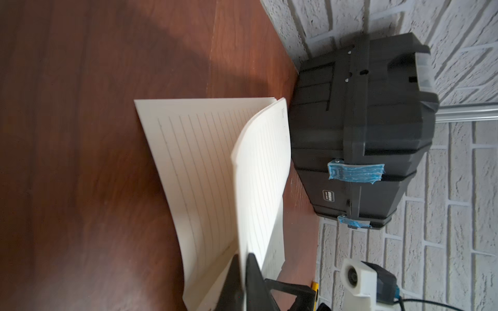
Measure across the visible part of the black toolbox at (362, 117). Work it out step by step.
Real size ≈ 34.4 cm
Edges: (340, 215), (380, 39)
Apparent size = √((380 − 340)² + (215 − 39)²) = 180 px
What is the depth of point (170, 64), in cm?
11.9
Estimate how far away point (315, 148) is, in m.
0.26
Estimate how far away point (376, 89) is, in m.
0.23
